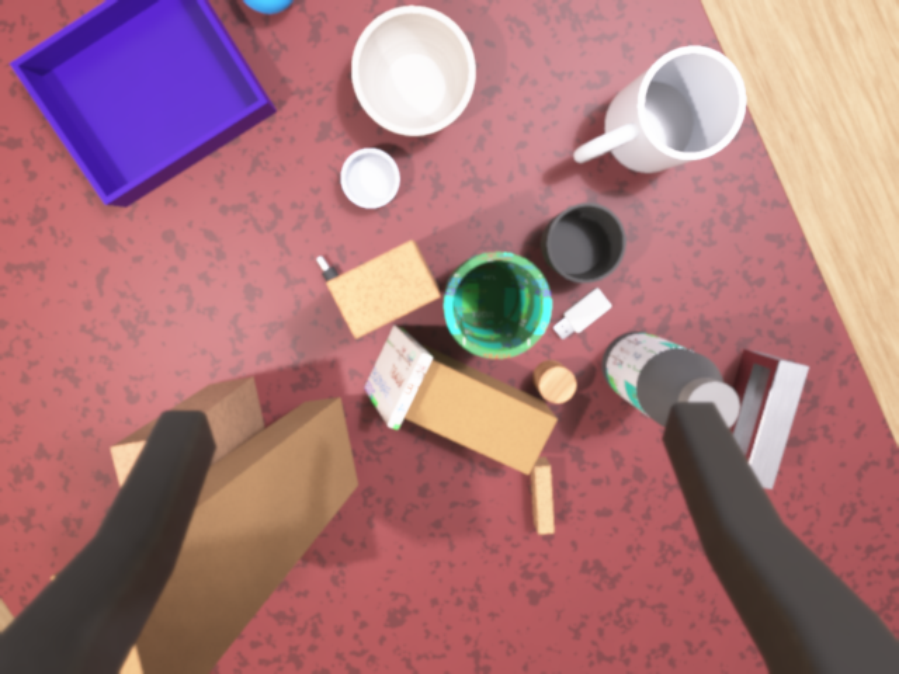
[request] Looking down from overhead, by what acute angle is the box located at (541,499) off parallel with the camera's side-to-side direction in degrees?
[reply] 86°
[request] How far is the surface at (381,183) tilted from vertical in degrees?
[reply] 90°
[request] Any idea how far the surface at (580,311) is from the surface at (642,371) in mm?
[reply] 88 millimetres
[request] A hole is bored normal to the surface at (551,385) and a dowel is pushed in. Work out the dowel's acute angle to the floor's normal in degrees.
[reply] 0°
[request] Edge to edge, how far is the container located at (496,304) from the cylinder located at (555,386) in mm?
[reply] 38 millimetres
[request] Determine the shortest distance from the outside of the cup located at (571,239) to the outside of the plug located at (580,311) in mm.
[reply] 12 millimetres
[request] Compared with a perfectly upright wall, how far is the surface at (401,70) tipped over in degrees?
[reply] 90°
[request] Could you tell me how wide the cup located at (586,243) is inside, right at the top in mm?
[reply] 51 millimetres
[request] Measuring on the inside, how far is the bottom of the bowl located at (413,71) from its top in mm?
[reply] 40 millimetres
